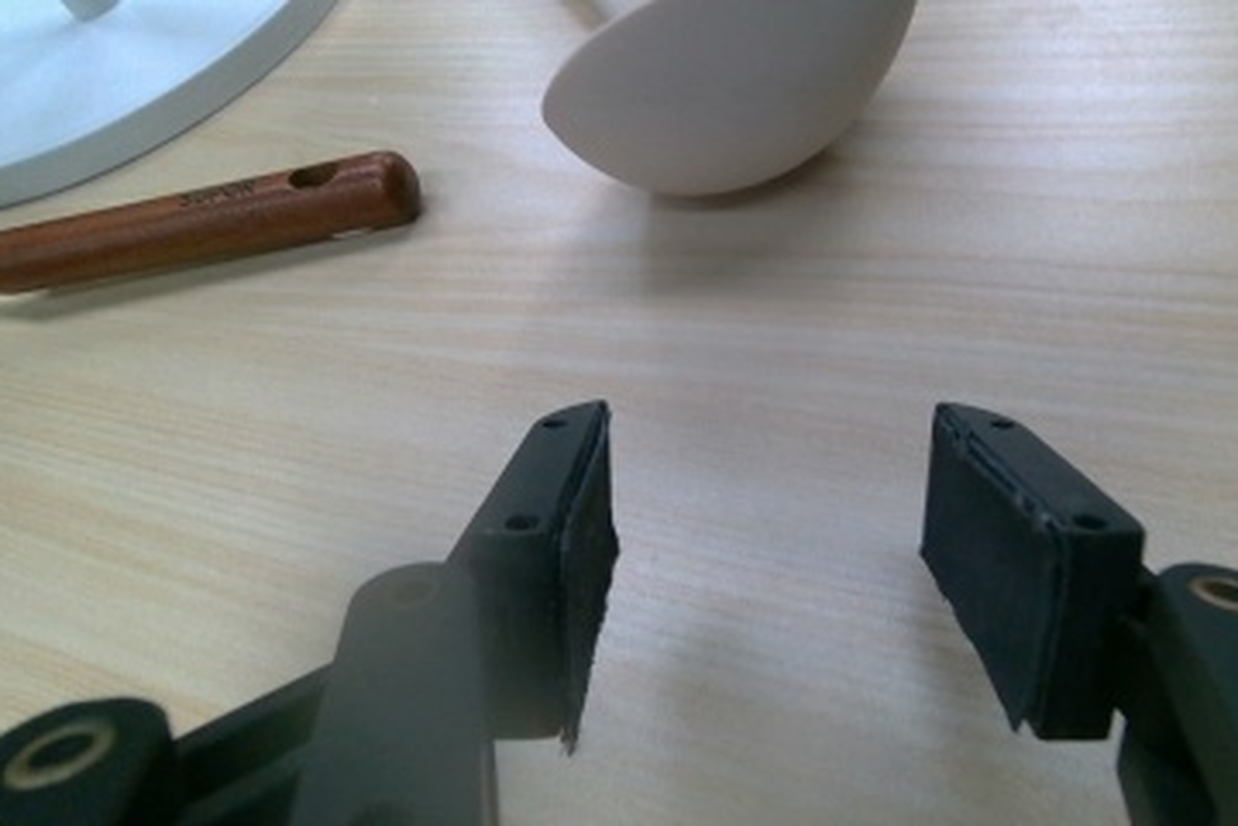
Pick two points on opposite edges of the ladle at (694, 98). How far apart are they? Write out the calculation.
Physical size ≈ 6.6 cm
Edge pixels: (545, 98), (871, 98)
Apparent size = 871 - 545 = 326 px
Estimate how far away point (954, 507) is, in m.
0.092
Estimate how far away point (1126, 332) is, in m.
0.139
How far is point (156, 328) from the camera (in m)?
0.198
